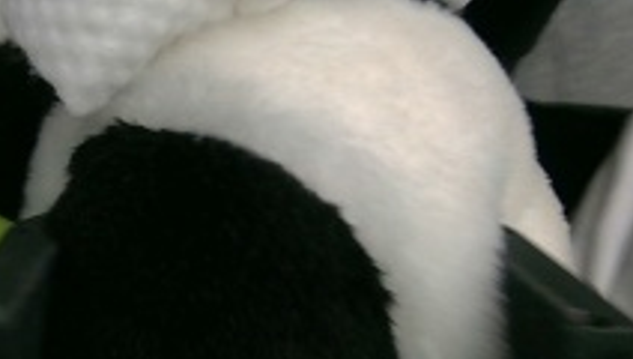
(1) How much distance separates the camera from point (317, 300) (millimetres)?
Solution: 96 mm
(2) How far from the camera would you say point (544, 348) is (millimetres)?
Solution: 79 mm
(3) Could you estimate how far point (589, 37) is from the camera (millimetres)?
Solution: 1190 mm
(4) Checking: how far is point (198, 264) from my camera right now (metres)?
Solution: 0.10 m
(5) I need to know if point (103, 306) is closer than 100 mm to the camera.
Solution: Yes
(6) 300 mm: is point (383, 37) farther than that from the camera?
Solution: No
